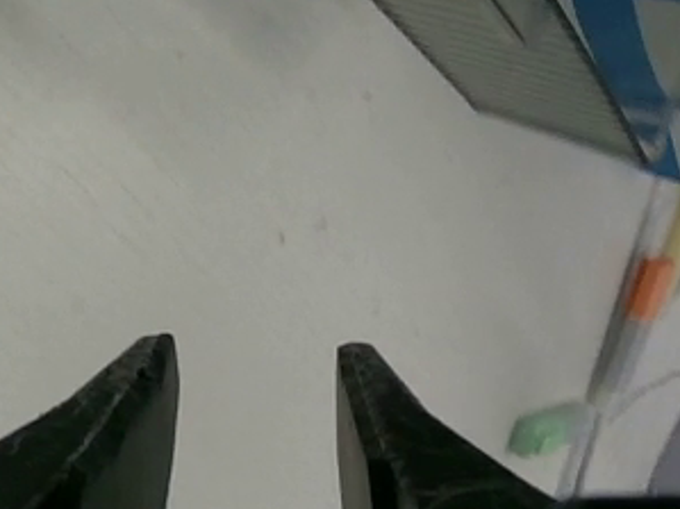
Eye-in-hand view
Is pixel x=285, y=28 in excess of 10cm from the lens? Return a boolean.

True

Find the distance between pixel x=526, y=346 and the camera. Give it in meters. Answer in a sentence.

Seen from the camera, pixel x=526, y=346 lies at a depth of 0.506m.

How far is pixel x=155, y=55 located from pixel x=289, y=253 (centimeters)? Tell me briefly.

The straight-line distance between pixel x=155, y=55 and pixel x=289, y=253 is 9.4cm.

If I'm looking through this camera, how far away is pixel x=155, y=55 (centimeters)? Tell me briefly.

From the lens, pixel x=155, y=55 is about 21.8cm away.

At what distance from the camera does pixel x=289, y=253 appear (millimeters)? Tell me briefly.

The depth of pixel x=289, y=253 is 293mm.

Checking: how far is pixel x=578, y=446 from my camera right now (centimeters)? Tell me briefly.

The camera sees pixel x=578, y=446 at a depth of 65.6cm.

